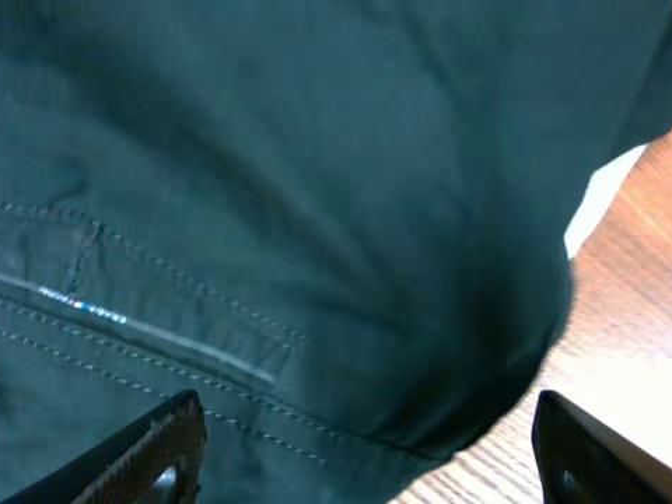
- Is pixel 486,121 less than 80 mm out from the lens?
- No
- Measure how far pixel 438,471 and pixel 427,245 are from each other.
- Roughly 111 mm
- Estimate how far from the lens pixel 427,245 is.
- Roughly 200 mm
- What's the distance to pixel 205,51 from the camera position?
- Roughly 187 mm
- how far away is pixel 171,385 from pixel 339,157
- Roughly 121 mm
